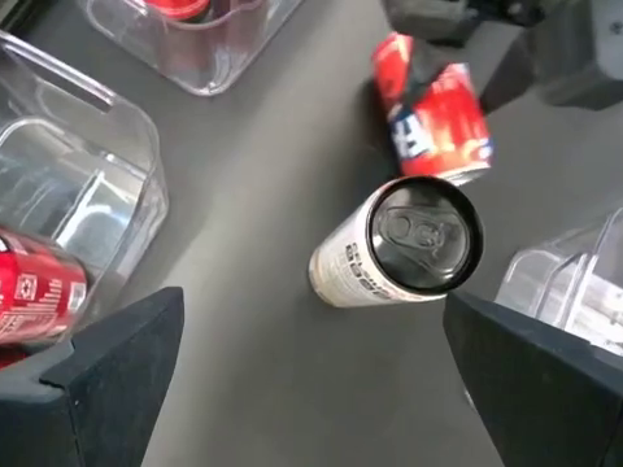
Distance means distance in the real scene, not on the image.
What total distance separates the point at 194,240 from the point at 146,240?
3.7 centimetres

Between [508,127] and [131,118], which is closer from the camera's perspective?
[131,118]

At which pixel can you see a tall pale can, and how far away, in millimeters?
(396,247), 189 millimeters

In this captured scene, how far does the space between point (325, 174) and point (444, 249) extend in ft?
0.591

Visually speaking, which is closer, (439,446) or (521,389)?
(521,389)

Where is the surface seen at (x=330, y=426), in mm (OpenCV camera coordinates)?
(14, 146, 319)

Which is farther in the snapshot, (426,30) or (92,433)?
(426,30)

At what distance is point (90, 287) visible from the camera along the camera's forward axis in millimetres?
297

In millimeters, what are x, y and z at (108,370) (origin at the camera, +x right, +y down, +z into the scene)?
(-33, 22, 66)

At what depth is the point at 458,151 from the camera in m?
0.285

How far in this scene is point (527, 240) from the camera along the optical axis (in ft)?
1.226

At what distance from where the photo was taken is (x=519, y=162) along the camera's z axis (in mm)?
387

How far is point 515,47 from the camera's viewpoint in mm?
307

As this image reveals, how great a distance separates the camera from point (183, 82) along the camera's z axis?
344 millimetres

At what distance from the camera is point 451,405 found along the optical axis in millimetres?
337

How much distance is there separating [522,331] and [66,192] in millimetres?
336

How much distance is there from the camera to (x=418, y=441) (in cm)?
32.7

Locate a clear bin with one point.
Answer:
(117,155)

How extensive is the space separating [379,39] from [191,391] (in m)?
0.342
